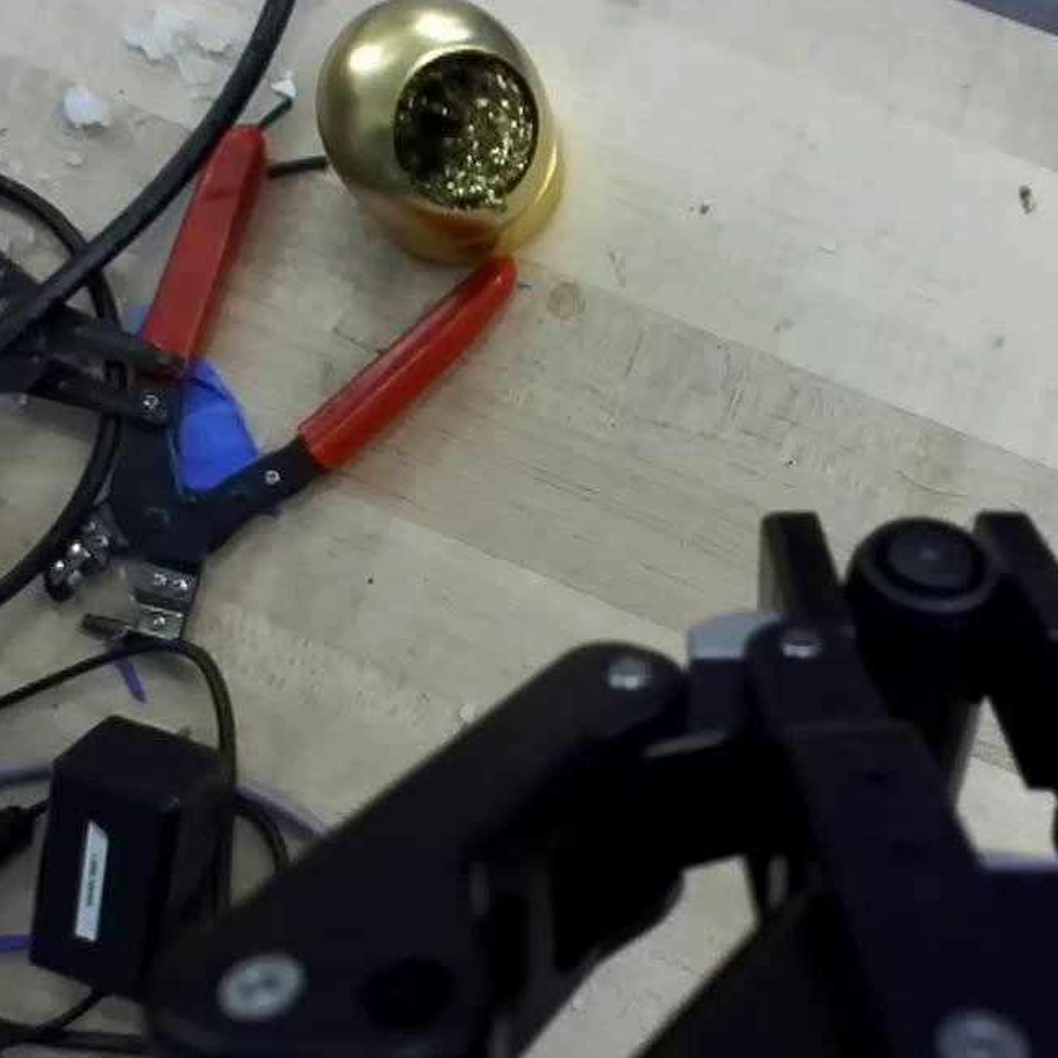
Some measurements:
The breadth of the small black box is about five centimetres.
The span of the small black box along its longest direction is seven centimetres.
Seen from the camera, the small black box lies at a depth of thirty-two centimetres.
